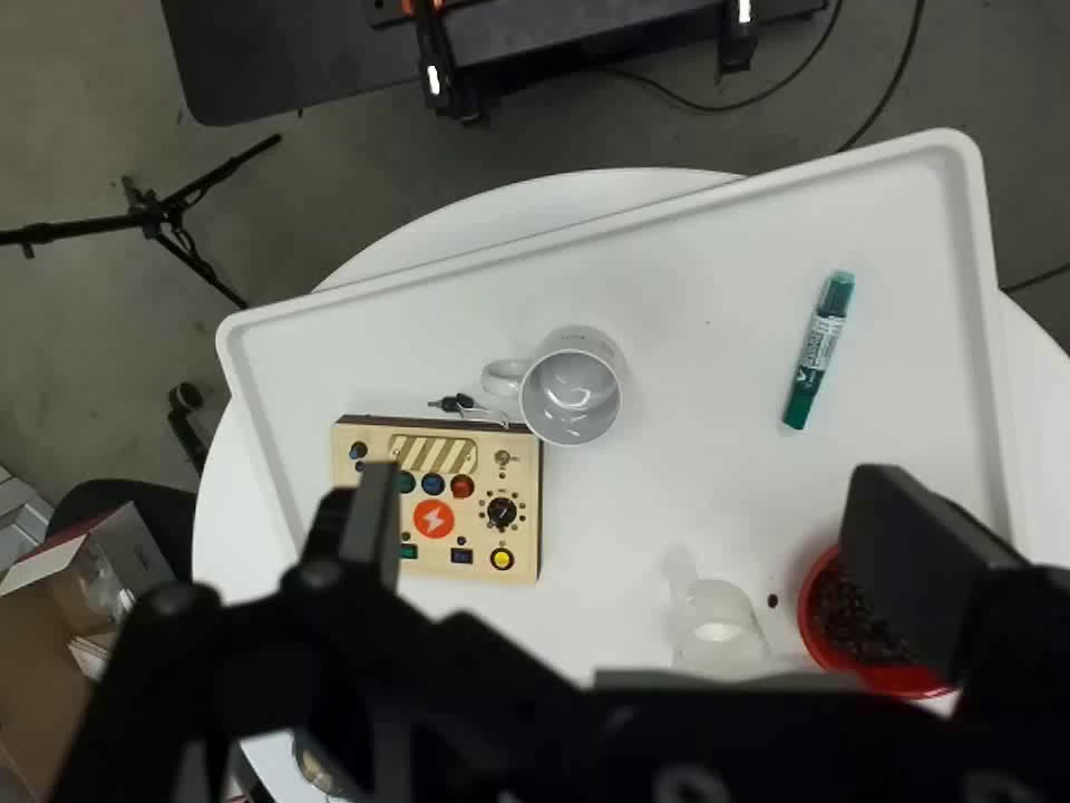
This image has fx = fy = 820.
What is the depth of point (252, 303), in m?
1.678
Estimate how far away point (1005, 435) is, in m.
0.657
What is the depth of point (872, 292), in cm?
66.8
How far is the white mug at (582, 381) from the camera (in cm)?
66.8
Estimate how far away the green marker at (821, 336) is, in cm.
67.5
